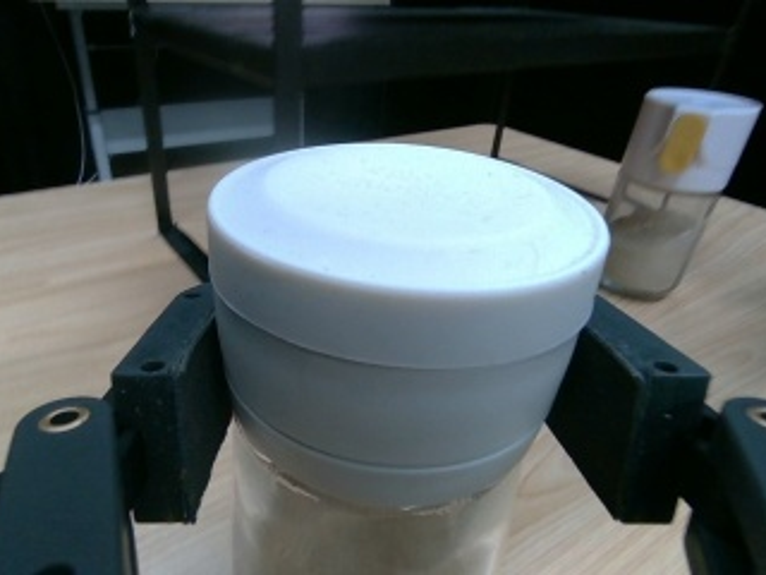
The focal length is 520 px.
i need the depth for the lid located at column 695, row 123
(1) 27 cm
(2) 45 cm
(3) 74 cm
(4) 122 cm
1

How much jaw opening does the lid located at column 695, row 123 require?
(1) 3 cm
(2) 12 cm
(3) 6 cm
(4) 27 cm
3

